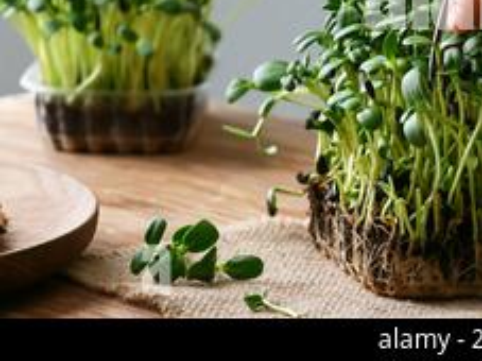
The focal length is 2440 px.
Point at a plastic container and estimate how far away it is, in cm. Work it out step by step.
Location: (117, 117)
Opposite edges: (37, 113), (198, 122)
Apparent size = √((198 - 37)² + (122 - 113)²) = 161 px
True size ≈ 10.5 cm
Distance = focal length · true size / apparent size = 2440 · 10.5 / 161 = 159.1 cm
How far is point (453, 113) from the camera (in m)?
1.276
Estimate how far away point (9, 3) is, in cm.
160.2
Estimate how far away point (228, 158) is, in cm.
158.5
